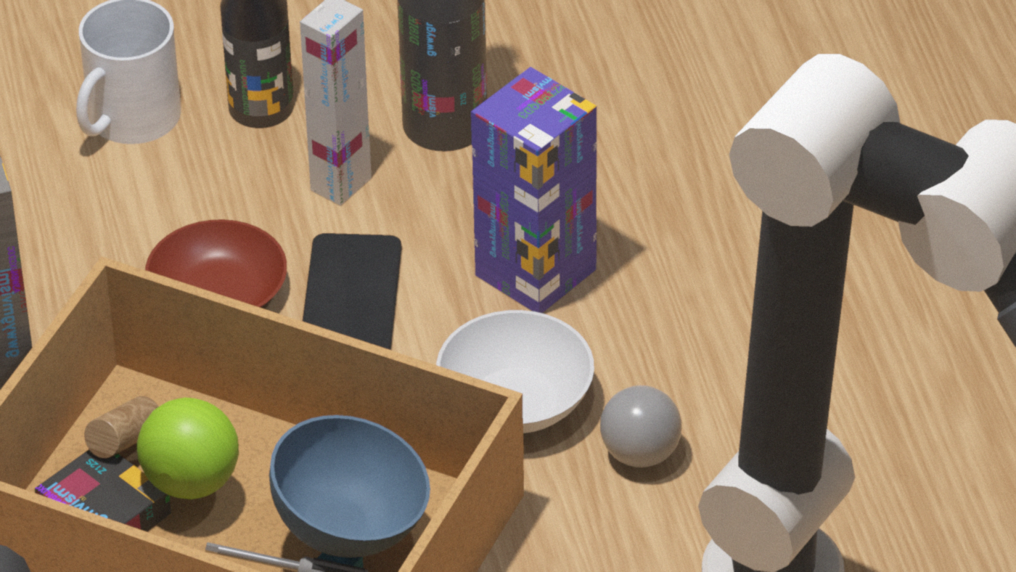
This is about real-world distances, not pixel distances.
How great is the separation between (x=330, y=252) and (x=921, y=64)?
0.579 metres

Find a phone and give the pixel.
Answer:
[354, 285]

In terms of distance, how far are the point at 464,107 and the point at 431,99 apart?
32 millimetres

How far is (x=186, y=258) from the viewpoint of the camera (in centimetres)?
353.2

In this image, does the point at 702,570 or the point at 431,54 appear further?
the point at 431,54

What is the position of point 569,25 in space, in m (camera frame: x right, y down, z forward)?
(0.056, -0.237, 3.753)

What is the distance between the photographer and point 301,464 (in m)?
3.286

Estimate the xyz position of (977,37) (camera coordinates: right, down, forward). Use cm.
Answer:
(42.6, -22.6, 373.5)

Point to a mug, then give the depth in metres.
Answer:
(128, 72), 3.588 metres

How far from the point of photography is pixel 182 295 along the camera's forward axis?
3.351 m

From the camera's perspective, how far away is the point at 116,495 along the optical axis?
3.309 metres

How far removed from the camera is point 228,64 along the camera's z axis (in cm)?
362.3

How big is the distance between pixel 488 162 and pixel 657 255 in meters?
0.206

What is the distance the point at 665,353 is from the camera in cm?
345.7

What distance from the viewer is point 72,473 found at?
3.327m

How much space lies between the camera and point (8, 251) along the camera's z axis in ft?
10.634

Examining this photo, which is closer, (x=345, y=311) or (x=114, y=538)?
(x=114, y=538)

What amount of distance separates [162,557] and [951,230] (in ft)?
2.243

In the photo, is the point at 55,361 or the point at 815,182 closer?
the point at 815,182
